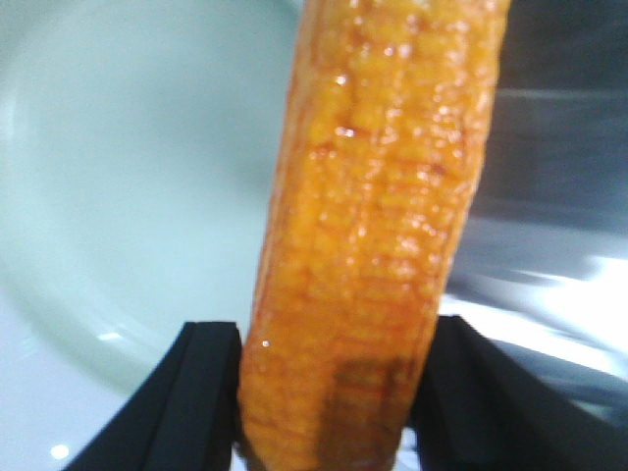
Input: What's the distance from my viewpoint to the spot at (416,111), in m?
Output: 0.082
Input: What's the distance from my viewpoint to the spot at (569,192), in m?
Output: 0.140
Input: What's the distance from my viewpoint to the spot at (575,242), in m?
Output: 0.144
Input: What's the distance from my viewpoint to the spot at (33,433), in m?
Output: 0.275
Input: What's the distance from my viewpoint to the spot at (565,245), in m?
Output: 0.146
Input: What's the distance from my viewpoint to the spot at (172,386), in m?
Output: 0.089
